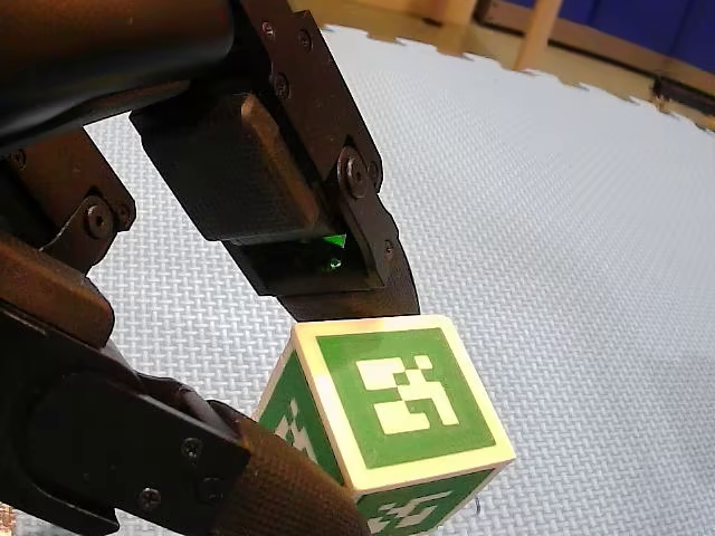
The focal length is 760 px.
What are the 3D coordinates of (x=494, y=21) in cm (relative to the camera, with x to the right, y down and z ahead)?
(73.9, -110.3, 267.0)

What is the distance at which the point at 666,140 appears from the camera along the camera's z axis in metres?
0.502

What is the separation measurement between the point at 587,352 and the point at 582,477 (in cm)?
6.7

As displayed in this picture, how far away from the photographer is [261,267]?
0.482 ft

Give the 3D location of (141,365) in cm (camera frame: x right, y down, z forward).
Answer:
(-5.0, 1.8, 23.6)

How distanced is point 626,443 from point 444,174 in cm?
16.8

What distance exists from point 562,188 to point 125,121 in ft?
0.755

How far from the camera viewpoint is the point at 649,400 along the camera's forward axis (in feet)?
0.915

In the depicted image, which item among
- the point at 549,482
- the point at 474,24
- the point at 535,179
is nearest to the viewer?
the point at 549,482

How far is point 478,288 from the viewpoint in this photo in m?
0.305

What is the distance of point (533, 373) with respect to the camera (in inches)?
10.82

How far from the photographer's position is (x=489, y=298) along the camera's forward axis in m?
0.302

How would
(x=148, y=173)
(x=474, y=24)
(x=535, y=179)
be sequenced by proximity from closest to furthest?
(x=148, y=173), (x=535, y=179), (x=474, y=24)

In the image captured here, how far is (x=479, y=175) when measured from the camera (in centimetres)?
37.7

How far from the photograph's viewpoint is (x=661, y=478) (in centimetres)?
24.9

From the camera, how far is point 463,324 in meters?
0.286

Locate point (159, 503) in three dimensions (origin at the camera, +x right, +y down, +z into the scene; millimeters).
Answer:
(-17, 23, 87)

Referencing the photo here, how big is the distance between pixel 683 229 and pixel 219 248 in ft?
0.920

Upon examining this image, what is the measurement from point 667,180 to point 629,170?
35 mm

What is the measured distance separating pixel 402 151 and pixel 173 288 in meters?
0.162

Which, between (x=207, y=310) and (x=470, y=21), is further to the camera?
(x=470, y=21)

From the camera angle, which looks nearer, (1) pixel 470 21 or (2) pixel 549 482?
(2) pixel 549 482

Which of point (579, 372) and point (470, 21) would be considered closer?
point (579, 372)
